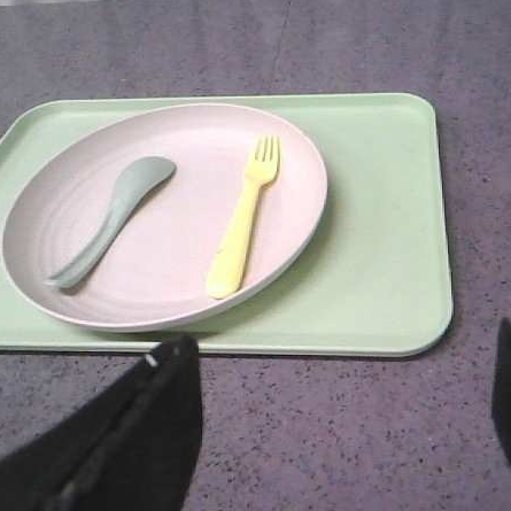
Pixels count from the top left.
L/R of the grey-green spoon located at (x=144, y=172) w.r.t. gripper: left
the fork along-axis offset from fingertips: 34.0 cm
left or right from the gripper to the fork: left
